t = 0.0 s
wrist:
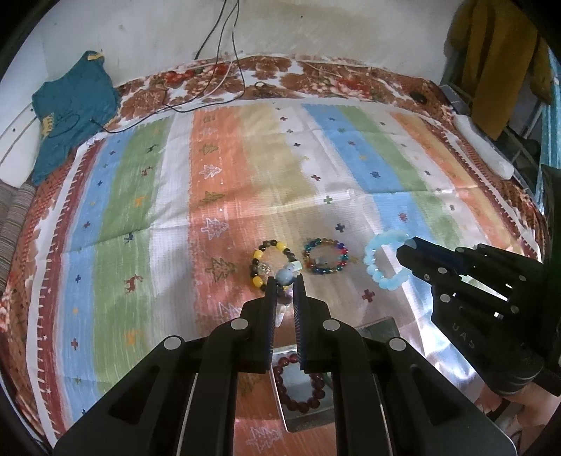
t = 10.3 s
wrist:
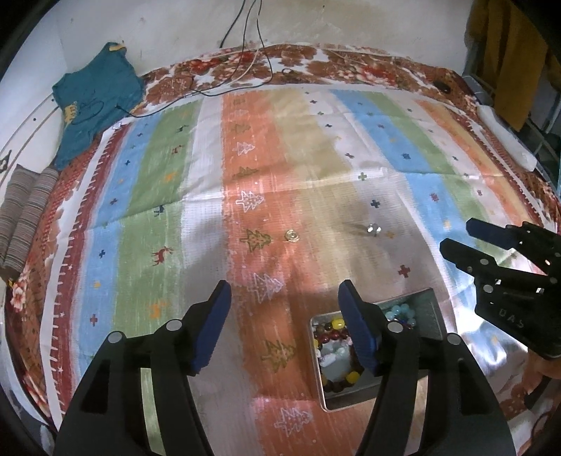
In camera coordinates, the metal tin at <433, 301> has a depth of 7.1 in.
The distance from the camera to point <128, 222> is 11.6 in.
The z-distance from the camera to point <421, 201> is 12.7 in.
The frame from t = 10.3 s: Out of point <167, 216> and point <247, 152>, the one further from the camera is point <247, 152>.
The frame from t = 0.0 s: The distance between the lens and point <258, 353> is 2.5 in.
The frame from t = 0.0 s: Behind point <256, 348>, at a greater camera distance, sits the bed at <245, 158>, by 13.5 in.
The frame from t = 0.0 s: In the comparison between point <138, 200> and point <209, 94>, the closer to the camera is point <138, 200>.
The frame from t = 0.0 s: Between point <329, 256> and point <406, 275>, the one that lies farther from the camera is point <329, 256>.
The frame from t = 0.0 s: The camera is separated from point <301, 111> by 21.5 in.
